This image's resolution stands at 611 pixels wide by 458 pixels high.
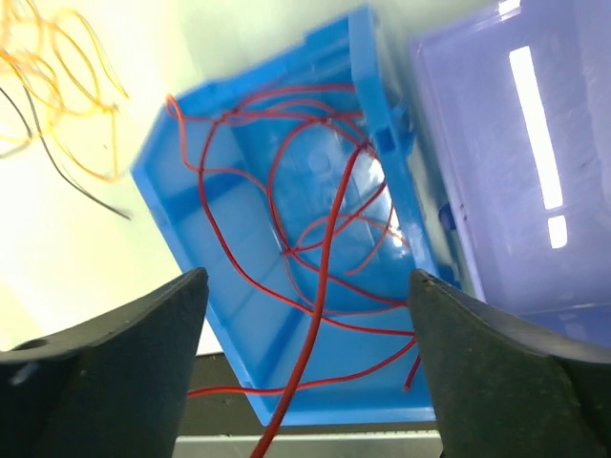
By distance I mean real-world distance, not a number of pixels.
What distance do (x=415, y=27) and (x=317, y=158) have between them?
11.3cm

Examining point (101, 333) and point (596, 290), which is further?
point (596, 290)

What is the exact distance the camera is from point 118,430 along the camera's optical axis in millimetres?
81

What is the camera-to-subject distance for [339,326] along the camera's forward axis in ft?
1.091

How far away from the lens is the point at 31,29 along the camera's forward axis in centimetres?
32.9

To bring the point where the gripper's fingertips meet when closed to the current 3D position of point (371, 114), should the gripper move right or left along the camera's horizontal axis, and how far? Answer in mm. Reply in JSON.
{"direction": "right", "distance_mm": 29}

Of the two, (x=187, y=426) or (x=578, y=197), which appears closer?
(x=578, y=197)

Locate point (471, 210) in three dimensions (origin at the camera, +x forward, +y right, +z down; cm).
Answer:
(27.5, 11.9, -1.6)

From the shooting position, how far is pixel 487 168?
0.859 feet

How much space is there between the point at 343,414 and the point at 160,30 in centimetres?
32.0

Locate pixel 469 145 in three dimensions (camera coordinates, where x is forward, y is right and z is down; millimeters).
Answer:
(259, 111, -60)

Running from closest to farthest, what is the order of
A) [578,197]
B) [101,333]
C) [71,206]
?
[101,333]
[578,197]
[71,206]

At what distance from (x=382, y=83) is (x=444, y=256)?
0.175 meters

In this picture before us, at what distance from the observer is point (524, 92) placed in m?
0.237

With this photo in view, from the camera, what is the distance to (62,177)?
38.9 centimetres

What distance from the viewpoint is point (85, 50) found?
0.322 m

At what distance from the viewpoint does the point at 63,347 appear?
7.0 cm

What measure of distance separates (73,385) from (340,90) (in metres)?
0.249

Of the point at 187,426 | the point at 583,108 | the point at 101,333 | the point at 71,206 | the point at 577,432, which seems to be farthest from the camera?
the point at 187,426

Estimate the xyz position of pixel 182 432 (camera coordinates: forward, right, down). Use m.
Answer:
(0.498, -0.171, 0.271)

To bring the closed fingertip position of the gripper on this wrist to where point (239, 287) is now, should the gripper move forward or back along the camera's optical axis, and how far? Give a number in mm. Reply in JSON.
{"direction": "forward", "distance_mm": 121}

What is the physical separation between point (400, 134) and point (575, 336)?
0.227m

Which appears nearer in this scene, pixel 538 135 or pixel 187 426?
pixel 538 135

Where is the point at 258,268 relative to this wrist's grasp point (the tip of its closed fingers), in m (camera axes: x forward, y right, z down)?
(0.150, -0.040, 0.013)

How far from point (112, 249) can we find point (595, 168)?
1.449ft

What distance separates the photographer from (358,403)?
24.7 centimetres

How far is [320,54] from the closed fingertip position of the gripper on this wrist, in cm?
14.0
